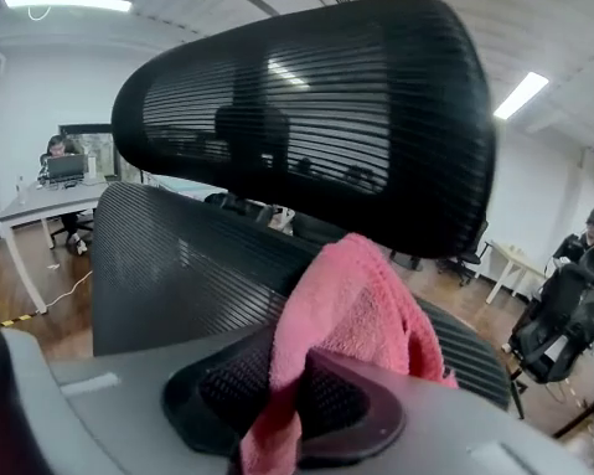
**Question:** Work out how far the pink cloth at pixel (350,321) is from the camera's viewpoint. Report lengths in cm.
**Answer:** Somewhere near 8.8 cm.

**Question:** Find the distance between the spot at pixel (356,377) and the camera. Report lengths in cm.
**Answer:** About 6.1 cm.

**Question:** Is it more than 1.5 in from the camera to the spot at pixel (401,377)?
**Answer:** Yep

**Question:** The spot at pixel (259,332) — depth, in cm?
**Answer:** Somewhere near 8.9 cm.

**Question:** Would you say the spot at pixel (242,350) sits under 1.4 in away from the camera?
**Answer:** Nope

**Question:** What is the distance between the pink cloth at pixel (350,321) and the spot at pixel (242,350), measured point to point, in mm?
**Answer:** Roughly 53 mm in a straight line.

